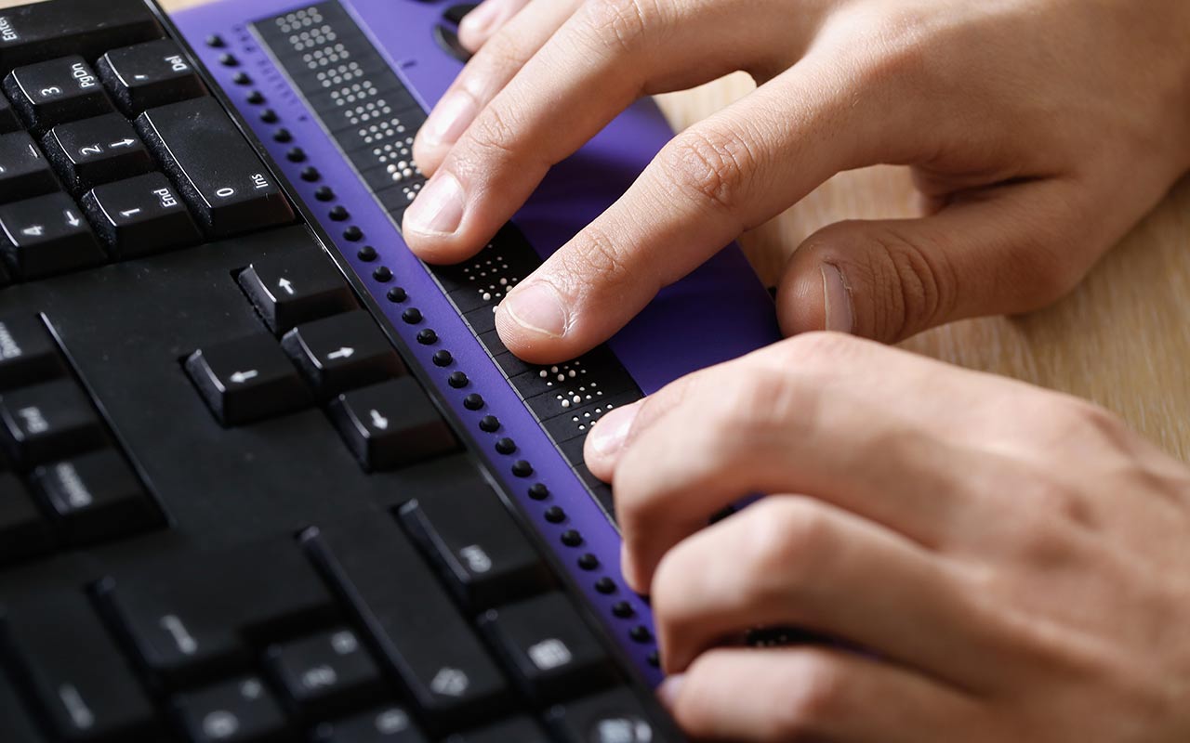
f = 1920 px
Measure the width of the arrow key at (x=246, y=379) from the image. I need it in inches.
0.7
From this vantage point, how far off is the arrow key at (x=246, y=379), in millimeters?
258
